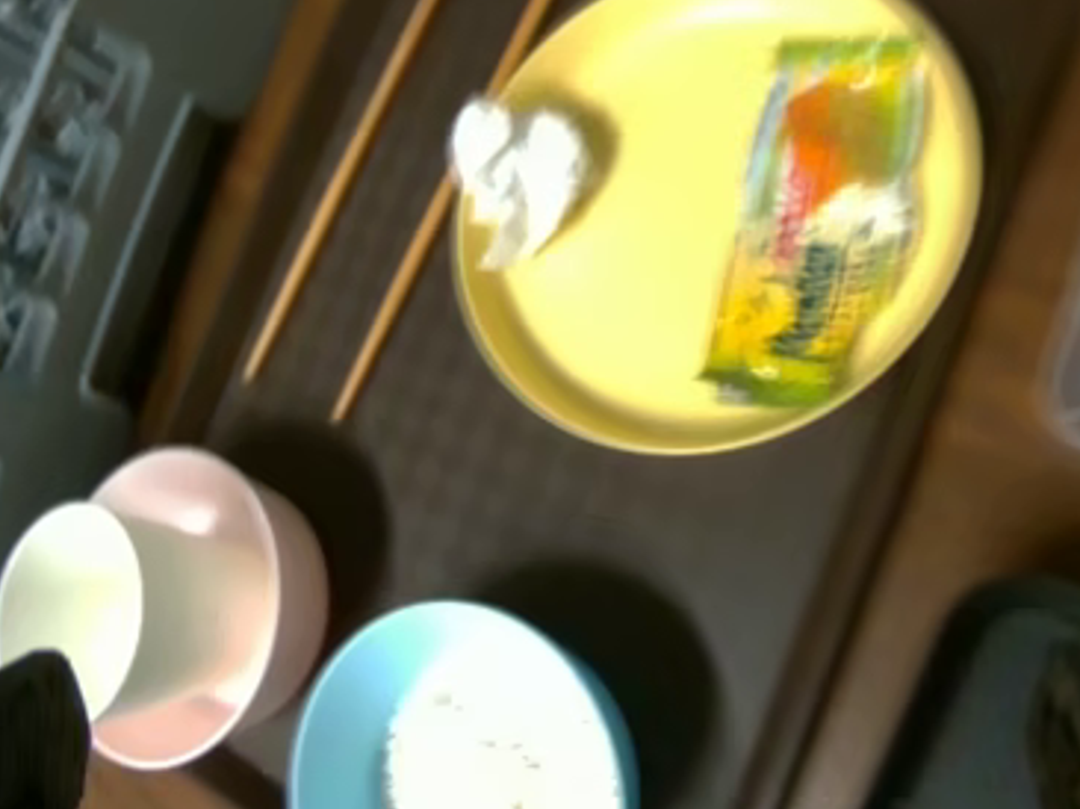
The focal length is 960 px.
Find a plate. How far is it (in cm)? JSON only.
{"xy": [594, 320], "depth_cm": 35.9}
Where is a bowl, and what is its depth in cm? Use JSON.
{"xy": [432, 636], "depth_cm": 33.7}
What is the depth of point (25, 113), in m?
0.387
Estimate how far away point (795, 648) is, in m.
0.306
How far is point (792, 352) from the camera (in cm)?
31.8
